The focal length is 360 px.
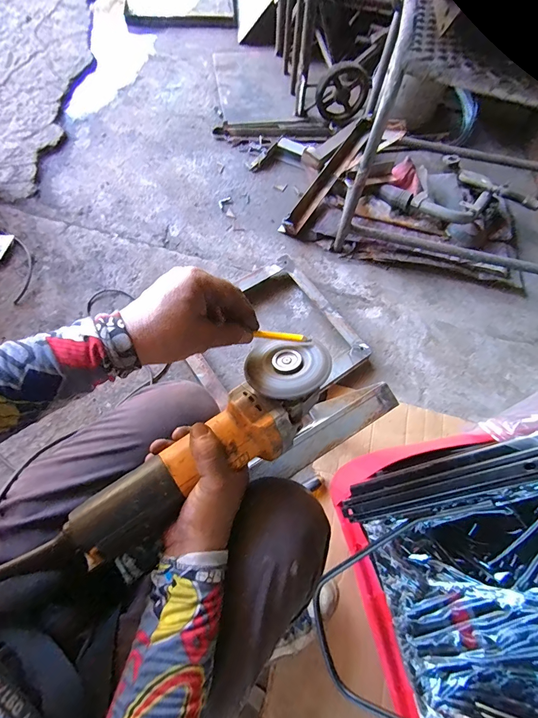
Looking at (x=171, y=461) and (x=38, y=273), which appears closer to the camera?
(x=171, y=461)

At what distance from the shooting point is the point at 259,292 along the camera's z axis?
979 millimetres

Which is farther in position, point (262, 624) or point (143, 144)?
point (143, 144)

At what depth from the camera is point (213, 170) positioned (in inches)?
47.39

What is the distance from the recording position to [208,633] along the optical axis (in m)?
0.288

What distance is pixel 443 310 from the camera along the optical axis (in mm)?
1049

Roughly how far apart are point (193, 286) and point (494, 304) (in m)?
1.080

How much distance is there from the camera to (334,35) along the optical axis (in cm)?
147.3

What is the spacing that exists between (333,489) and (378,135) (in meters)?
0.751

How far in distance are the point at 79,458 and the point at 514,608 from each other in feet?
1.997

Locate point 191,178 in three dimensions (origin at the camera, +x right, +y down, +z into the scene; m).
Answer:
(-0.250, -0.583, 1.175)

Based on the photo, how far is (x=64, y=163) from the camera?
3.841 feet

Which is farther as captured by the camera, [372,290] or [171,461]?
[372,290]

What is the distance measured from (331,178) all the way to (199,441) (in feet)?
3.427

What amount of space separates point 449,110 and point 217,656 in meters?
1.800

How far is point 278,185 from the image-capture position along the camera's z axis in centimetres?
119.4

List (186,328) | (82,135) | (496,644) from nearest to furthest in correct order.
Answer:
1. (186,328)
2. (496,644)
3. (82,135)

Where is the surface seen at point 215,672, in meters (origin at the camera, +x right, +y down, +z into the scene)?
(-0.043, 0.255, 0.295)

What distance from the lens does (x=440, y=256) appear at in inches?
41.99

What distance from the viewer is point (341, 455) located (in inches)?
32.64

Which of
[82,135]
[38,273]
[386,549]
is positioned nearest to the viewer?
[386,549]

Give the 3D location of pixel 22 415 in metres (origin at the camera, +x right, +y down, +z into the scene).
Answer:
(-0.185, 0.042, 0.273)

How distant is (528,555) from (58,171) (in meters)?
1.493
